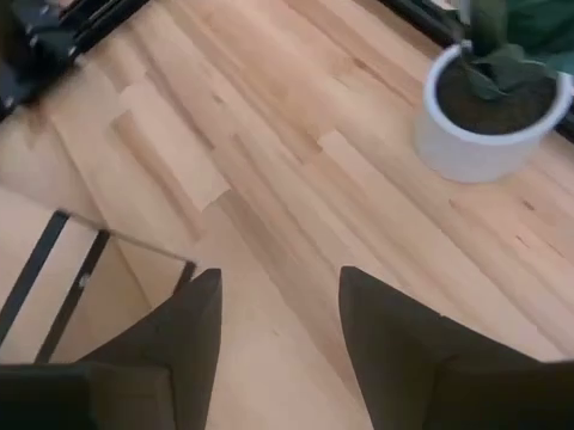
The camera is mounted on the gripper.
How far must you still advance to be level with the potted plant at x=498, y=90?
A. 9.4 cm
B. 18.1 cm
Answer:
B.
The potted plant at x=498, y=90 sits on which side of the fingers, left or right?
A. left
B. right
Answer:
B.
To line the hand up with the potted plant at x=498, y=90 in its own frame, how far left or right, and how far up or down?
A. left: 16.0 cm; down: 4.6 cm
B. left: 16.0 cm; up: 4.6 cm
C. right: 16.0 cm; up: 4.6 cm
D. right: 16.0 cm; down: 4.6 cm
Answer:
C.
